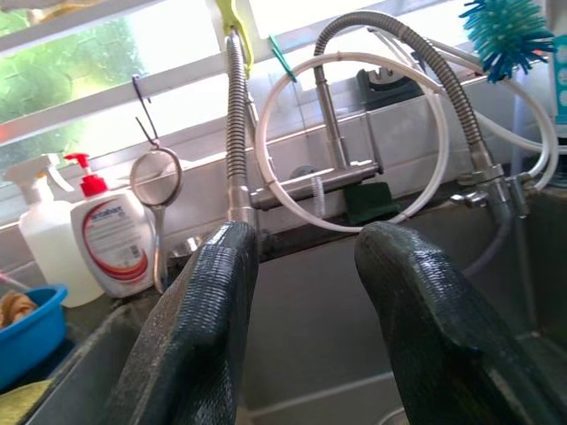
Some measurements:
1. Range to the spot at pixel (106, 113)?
Roughly 50.5 centimeters.
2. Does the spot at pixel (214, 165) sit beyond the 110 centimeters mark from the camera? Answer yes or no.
No.
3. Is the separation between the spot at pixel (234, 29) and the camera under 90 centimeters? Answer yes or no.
Yes.
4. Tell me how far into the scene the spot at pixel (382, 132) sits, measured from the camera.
Roughly 47.0 centimeters.
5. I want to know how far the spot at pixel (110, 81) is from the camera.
Roughly 54.7 centimeters.
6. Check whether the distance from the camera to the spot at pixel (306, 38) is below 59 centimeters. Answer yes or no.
Yes.
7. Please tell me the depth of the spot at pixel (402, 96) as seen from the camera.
Roughly 49.2 centimeters.
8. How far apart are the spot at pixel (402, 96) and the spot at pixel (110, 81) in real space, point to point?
Roughly 44.5 centimeters.
